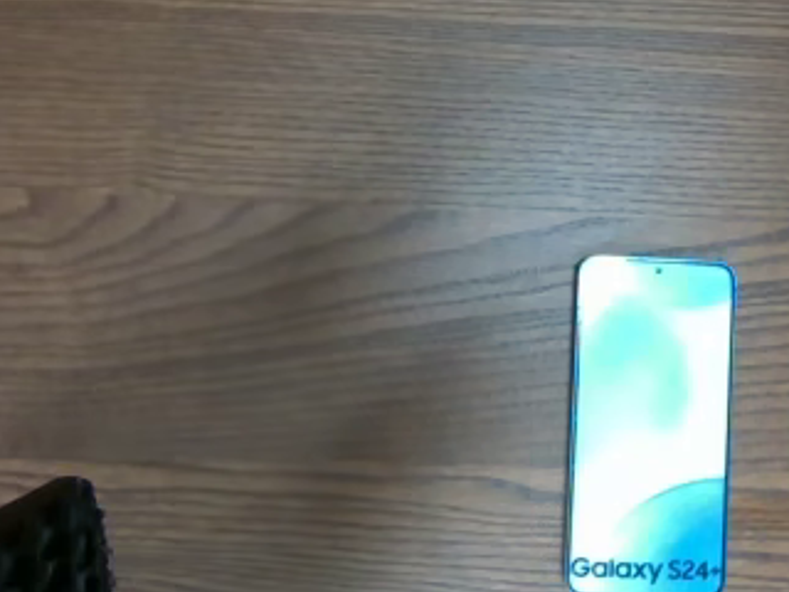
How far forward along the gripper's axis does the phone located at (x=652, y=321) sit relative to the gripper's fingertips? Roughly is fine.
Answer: 0.25 metres
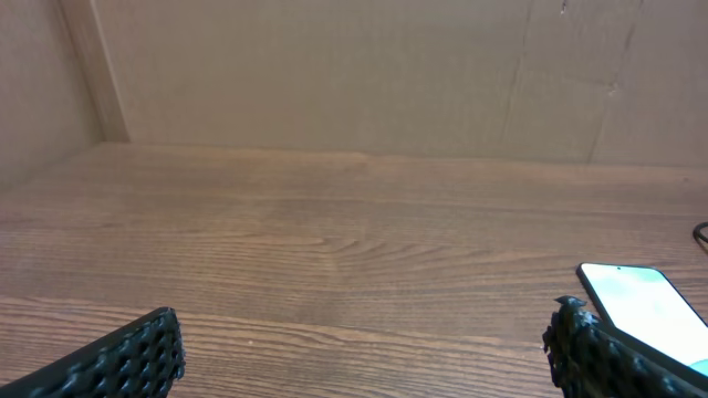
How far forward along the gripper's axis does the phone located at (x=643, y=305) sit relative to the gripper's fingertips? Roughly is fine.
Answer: 0.17 metres
